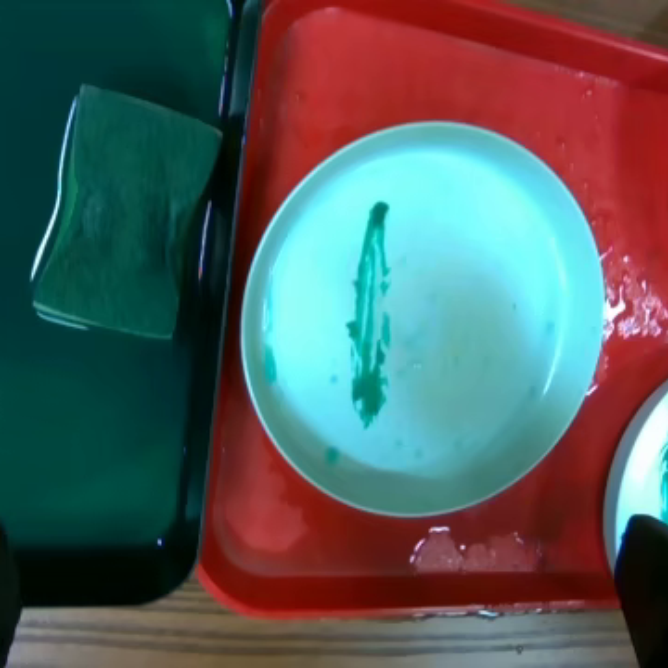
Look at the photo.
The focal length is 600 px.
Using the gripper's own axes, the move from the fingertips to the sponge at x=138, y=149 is 6.7 centimeters to the left, 3.6 centimeters up and 16.2 centimeters forward.
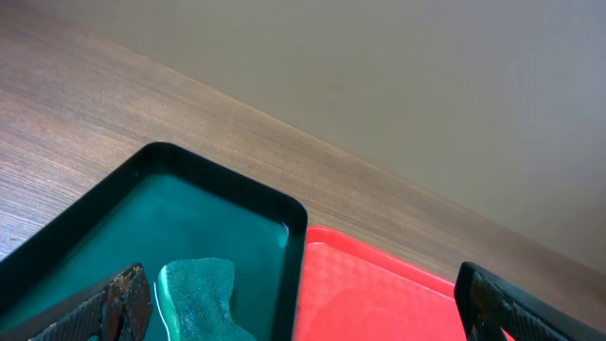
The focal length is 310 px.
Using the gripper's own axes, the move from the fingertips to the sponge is 8.2 centimeters to the left, 10.4 centimeters down and 10.1 centimeters forward.
